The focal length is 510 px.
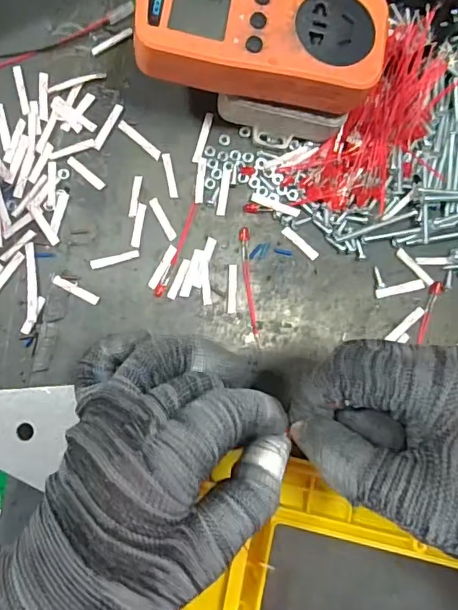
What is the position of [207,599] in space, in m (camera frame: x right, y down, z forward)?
(-0.013, 0.162, 0.292)

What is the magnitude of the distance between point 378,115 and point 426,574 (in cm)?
27.3

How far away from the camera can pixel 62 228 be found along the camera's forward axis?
299 mm

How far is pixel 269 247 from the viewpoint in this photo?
31.4 cm

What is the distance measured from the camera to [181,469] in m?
0.186

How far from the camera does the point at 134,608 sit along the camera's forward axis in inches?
7.47

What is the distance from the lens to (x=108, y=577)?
0.184 metres

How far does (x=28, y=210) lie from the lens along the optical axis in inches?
11.66

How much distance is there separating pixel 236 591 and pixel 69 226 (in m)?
0.226

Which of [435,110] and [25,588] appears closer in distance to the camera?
[25,588]

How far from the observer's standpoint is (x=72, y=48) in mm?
310

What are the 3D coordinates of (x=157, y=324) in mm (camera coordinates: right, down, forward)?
(-44, 11, 303)

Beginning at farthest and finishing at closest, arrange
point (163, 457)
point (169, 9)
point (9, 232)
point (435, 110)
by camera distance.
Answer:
1. point (435, 110)
2. point (9, 232)
3. point (169, 9)
4. point (163, 457)

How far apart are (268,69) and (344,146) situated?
0.084m

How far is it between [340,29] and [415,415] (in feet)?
0.631

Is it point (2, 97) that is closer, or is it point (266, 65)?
point (266, 65)

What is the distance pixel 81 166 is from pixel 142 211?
0.048 meters

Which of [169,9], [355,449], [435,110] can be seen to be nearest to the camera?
[355,449]

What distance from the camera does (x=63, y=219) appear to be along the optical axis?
29.9 cm

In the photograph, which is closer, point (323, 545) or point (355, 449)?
point (355, 449)

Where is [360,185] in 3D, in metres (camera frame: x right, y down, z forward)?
(0.081, -0.075, 0.316)

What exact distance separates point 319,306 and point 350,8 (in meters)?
0.166

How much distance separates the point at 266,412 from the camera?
0.730 feet
